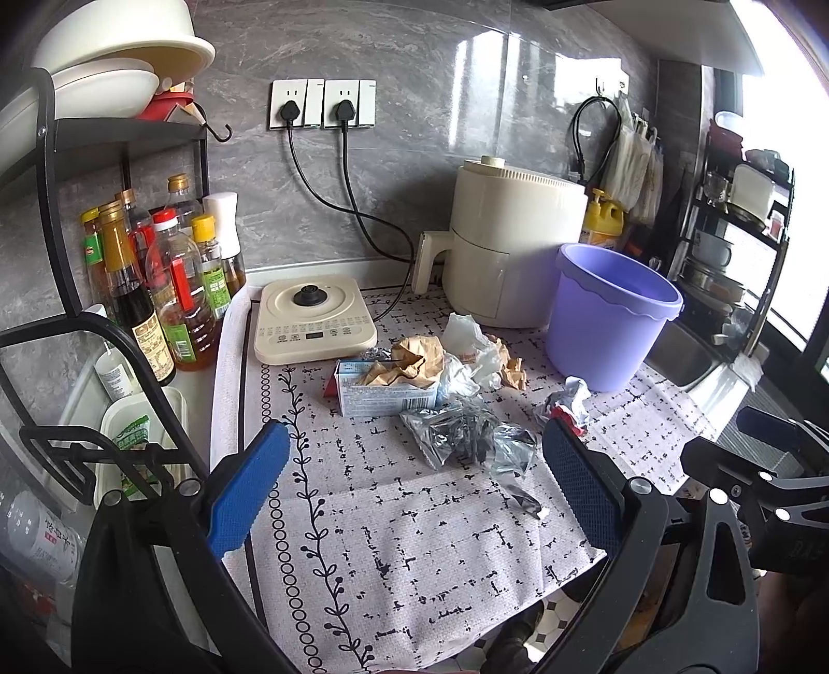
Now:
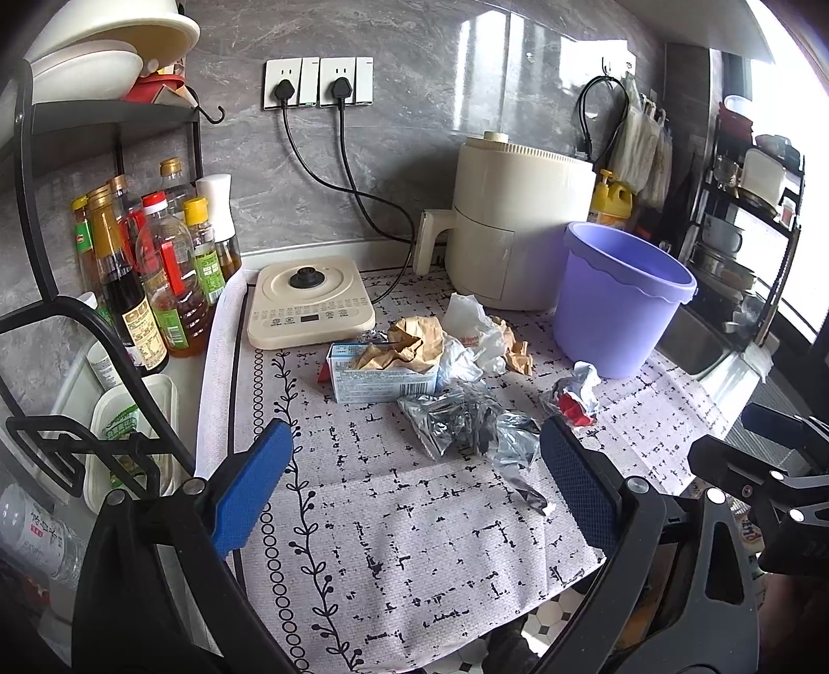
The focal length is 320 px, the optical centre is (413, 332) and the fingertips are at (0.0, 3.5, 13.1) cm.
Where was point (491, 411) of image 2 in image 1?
[488, 423]
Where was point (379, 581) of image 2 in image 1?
[387, 581]
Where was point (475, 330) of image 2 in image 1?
[473, 347]
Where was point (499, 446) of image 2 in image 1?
[496, 456]
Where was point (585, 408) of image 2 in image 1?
[576, 420]
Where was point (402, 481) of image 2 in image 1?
[406, 489]
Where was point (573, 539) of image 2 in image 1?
[567, 541]
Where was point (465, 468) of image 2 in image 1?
[464, 477]
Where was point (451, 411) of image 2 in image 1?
[450, 424]
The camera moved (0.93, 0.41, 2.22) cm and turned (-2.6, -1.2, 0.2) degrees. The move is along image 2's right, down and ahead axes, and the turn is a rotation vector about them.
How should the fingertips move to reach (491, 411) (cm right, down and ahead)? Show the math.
Same point in image 1: (488, 423)
Lens distortion: small
Without the rotation = (488, 423) rotated by (2.6, 1.2, -0.2) degrees = (494, 408)
Parallax in x = 494 - 491 = 3 px, too small to triangulate
Depth ≈ 25.0 cm
Right of the camera ≈ 6.4 cm
Down from the camera ≈ 6.4 cm
From the fingertips = (right, down, depth) - fingertips = (6.4, 6.4, 25.0) - (0.0, 3.5, 13.1) = (6.4, 2.9, 11.9) cm
Would closing now pinch that exact spot? no
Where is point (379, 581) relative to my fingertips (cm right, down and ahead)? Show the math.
Same point in image 1: (387, 581)
Lens distortion: too large to triangulate
Depth ≈ 18.2 cm
Right of the camera ≈ -2.5 cm
Down from the camera ≈ 18.4 cm
From the fingertips = (right, down, depth) - fingertips = (-2.5, 18.4, 18.2) - (0.0, 3.5, 13.1) = (-2.5, 14.9, 5.1) cm
Would closing now pinch that exact spot? no
